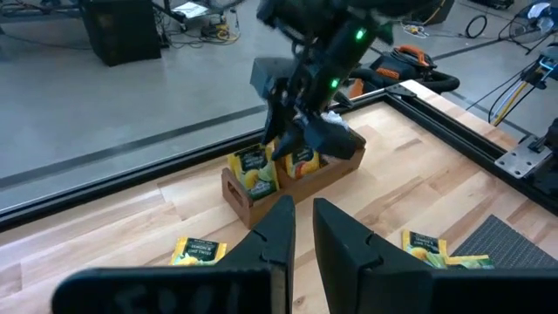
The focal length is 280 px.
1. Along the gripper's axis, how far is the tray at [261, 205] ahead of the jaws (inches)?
9.9 inches.
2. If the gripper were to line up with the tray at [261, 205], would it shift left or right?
Left.
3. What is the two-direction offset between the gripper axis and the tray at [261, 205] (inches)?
1.6 inches left, 5.4 inches down.
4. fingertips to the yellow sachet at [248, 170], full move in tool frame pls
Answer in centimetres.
6.0 centimetres left, 10.4 centimetres down, 29.5 centimetres forward.
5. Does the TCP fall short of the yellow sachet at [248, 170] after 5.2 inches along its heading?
Yes.
